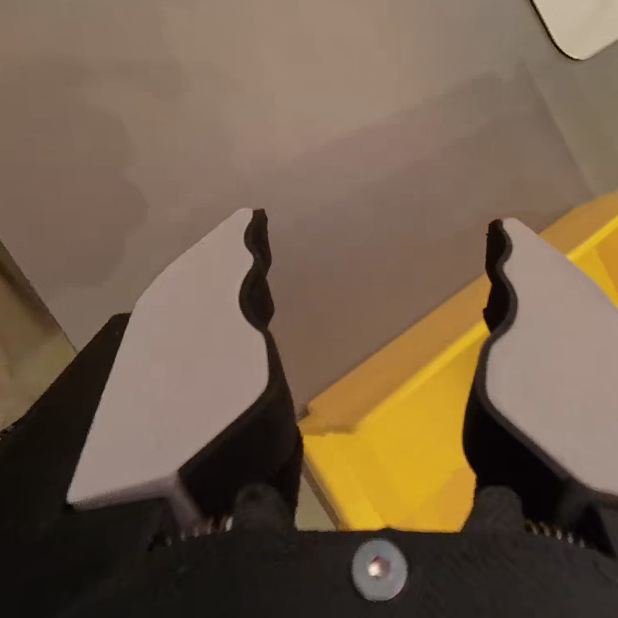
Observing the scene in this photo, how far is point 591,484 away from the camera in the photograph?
0.195ft

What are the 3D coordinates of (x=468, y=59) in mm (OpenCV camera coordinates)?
(122, -190, 317)

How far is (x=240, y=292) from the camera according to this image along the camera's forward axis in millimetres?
97

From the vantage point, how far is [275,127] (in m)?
0.276

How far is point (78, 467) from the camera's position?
71 millimetres

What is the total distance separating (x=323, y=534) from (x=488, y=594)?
0.019 m

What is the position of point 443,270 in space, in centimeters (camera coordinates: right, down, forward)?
(9.5, -2.7, 30.7)

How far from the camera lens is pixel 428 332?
255 mm

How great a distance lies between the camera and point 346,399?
0.234 meters

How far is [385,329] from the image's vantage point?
29.4 centimetres

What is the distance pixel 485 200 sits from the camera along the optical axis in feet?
1.044

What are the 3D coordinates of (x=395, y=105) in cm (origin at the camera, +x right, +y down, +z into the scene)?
(6.1, -14.1, 29.9)

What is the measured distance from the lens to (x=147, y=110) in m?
0.256

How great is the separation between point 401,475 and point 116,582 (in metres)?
0.262
